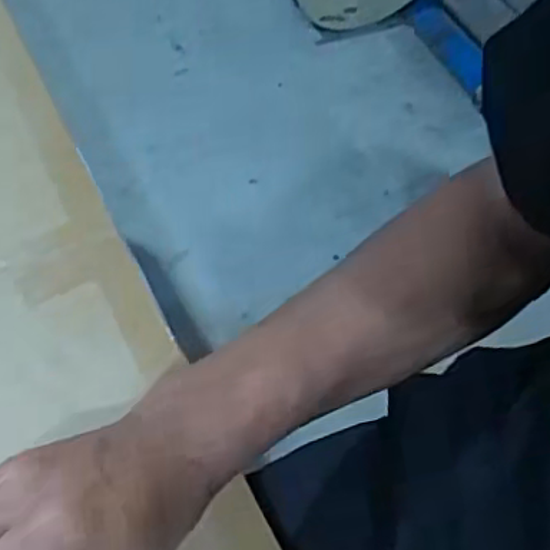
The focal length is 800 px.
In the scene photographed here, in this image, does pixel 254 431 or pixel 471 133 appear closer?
pixel 254 431

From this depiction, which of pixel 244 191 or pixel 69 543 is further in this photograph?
pixel 244 191

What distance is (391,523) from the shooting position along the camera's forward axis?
492mm

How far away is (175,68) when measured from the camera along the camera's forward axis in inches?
62.68

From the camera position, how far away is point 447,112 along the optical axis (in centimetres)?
155.2

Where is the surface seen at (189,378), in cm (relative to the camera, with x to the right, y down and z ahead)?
(-3.9, 4.7, 35.6)

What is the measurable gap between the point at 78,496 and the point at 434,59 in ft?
4.921

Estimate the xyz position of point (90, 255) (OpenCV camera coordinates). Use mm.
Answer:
(-113, -12, 480)

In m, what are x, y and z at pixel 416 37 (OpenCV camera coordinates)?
(0.276, -0.473, 1.665)

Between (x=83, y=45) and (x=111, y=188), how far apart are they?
0.418 meters

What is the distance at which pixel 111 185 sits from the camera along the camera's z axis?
1.325 metres

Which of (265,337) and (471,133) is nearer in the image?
(265,337)

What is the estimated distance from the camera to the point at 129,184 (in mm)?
1367

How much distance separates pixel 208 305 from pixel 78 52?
0.634 meters

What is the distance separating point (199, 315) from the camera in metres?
1.244

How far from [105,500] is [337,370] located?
0.449 ft

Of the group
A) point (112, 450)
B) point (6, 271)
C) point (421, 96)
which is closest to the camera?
point (112, 450)

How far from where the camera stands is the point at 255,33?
1664mm

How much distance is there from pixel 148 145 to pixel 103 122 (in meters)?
0.090

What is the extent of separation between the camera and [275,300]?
1.305m

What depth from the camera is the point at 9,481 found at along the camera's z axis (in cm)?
28.4

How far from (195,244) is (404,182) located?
0.394m

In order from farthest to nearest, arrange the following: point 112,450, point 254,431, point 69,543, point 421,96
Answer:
1. point 421,96
2. point 254,431
3. point 112,450
4. point 69,543
